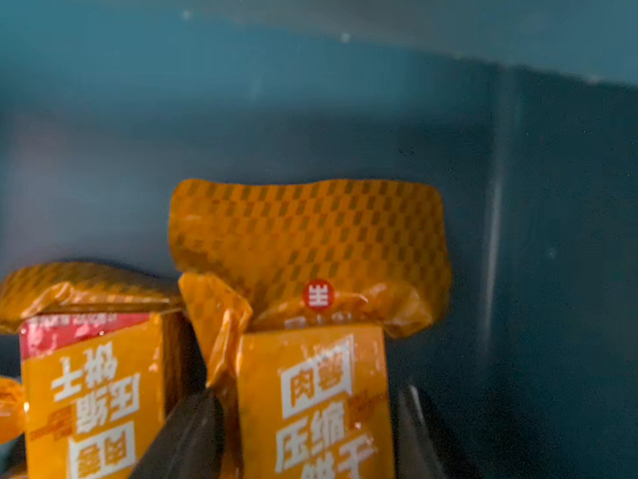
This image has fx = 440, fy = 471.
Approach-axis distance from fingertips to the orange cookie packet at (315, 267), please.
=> 1.9 centimetres
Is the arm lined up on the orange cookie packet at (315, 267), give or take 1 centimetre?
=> no
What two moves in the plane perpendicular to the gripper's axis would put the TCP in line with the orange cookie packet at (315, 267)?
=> right: 0.3 centimetres and up: 2.6 centimetres
